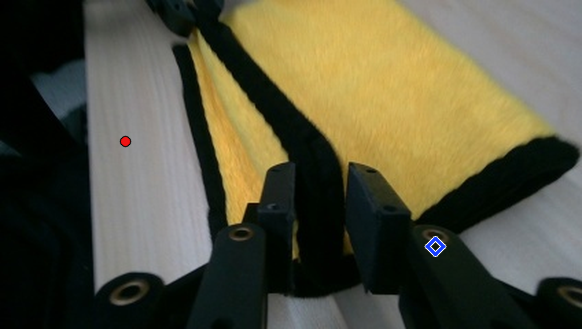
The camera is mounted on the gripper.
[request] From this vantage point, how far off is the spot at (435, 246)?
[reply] 6.4cm
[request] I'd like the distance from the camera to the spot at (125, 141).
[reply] 19.4cm
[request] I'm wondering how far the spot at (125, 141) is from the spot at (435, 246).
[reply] 19.3cm
